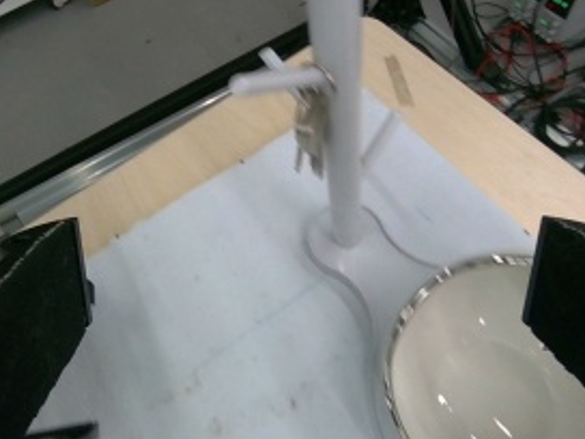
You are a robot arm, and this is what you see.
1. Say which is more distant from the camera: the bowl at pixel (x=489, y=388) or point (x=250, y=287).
That's point (x=250, y=287).
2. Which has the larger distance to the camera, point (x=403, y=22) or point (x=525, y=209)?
Point (x=403, y=22), I'd say.
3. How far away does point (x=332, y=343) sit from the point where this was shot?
Depth: 33.6 cm.
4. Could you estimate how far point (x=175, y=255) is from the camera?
Around 38.3 cm.
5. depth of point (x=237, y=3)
Roughly 148.8 cm from the viewpoint.
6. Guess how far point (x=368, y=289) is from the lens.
It's roughly 33.6 cm from the lens.
